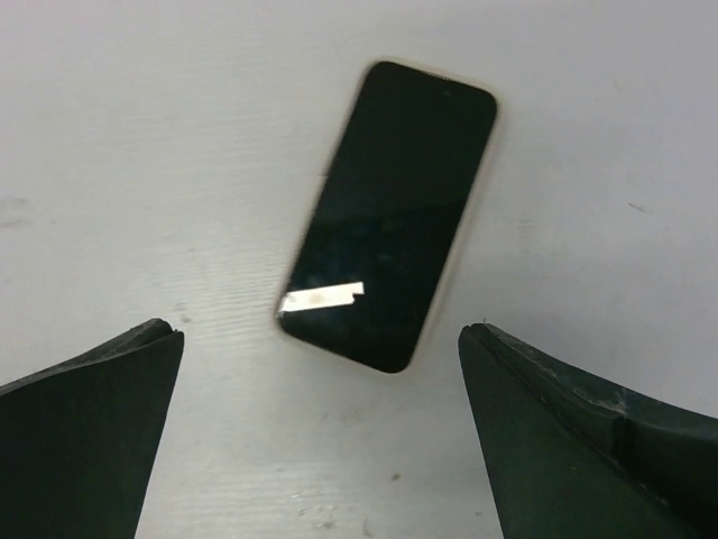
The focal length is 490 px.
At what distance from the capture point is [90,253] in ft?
0.834

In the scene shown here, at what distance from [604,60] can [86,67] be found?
27.8cm

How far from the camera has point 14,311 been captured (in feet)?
0.829

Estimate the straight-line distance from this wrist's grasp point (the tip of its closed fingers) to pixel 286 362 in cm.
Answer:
10.6

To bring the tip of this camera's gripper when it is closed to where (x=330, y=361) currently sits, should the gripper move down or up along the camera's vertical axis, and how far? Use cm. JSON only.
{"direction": "down", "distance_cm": 2.8}

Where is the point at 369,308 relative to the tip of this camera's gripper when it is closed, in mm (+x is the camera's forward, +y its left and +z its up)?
(89, -18, -1)

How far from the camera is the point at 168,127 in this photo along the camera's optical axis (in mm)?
258

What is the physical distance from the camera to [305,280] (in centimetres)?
24.1

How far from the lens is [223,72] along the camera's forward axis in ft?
0.852

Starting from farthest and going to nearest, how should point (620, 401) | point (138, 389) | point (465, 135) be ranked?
1. point (465, 135)
2. point (138, 389)
3. point (620, 401)

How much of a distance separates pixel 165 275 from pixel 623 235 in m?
0.234

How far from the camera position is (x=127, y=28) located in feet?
0.864

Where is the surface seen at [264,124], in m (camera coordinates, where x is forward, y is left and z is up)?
(0.257, 0.051, 0.077)

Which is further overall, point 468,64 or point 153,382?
point 468,64

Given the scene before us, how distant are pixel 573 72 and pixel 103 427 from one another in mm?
263

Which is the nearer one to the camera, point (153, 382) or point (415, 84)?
point (153, 382)

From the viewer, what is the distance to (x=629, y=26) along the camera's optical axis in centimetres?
25.6

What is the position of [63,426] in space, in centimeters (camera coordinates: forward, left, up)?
(8.1, 5.2, -2.7)

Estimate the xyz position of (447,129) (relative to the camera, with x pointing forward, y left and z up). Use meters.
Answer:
(0.243, -0.043, 0.069)

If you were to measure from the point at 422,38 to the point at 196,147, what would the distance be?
13.3 centimetres

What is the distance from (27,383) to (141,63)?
0.751ft

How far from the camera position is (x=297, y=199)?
253 millimetres

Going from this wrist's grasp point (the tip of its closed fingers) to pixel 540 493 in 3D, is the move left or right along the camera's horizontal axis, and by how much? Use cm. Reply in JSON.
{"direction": "right", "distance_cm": 4.9}

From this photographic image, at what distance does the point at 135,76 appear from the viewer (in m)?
0.261

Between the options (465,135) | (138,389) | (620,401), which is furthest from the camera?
(465,135)

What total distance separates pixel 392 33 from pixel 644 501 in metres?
0.248

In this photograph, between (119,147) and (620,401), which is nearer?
(620,401)
